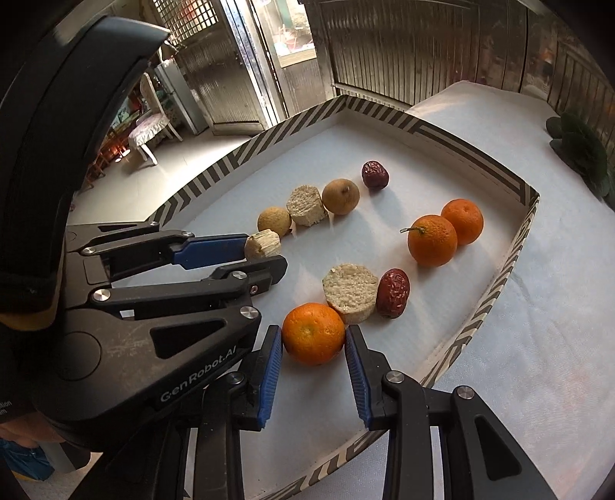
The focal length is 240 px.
> ok so the red date at [393, 293] and the spot at [461, 339], which one is further away from the camera in this shot
Use a full sentence.
Given the red date at [393, 293] and the spot at [461, 339], the farther one from the lens is the red date at [393, 293].
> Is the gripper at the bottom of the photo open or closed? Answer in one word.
Open
> what's the real distance the red date at [393, 293] to the spot at [350, 292]
Use a full sentence.
The distance from the red date at [393, 293] to the spot at [350, 292] is 0.024 m.
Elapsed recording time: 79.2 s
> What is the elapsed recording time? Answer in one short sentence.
The elapsed recording time is 79.2 s.
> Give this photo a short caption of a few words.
Robot gripper reaching for fruit in a tray
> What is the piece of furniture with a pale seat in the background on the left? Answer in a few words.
A chair
